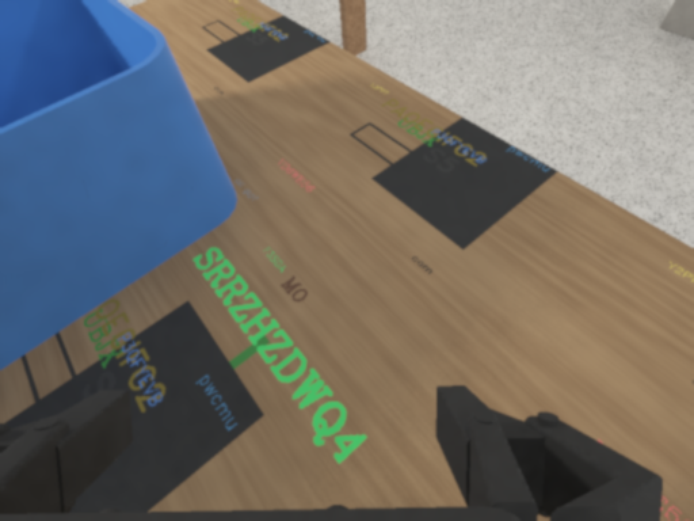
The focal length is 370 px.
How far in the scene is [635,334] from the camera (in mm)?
159

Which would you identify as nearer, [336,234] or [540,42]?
[336,234]

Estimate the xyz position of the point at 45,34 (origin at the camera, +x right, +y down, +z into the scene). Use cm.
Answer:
(-17.9, -13.4, 22.0)

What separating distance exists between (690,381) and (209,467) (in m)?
0.192

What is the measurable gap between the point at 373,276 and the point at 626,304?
115 mm

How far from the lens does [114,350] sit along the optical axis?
0.172 meters

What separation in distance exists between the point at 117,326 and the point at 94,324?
0.012 meters

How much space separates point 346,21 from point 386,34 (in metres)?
0.373

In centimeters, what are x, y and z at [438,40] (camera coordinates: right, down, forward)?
(50.1, -120.5, 203.1)

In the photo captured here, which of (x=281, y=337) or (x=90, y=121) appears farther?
(x=281, y=337)

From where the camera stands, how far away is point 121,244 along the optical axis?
174mm

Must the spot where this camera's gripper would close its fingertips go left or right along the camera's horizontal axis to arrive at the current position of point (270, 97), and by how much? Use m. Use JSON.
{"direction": "left", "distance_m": 0.037}

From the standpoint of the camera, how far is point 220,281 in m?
0.189

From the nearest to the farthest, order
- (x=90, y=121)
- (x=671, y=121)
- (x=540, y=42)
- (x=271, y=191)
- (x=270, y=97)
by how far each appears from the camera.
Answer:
(x=90, y=121) < (x=271, y=191) < (x=270, y=97) < (x=671, y=121) < (x=540, y=42)

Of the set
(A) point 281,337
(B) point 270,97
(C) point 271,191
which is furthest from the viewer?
(B) point 270,97

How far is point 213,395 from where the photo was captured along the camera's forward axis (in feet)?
0.518

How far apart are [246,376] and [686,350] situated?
0.608ft

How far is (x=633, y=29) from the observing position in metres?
1.953

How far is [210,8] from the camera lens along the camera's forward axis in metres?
0.360

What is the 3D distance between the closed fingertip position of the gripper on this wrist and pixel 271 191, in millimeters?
141

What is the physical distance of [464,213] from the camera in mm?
201

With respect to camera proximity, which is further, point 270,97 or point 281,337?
point 270,97

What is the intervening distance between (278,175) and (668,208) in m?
1.609

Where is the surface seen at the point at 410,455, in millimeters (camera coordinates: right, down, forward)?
(24, 74, 140)

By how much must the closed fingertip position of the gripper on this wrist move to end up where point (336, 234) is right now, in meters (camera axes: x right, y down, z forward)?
(0.014, -0.061, 0.087)

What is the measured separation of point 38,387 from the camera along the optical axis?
0.165 metres
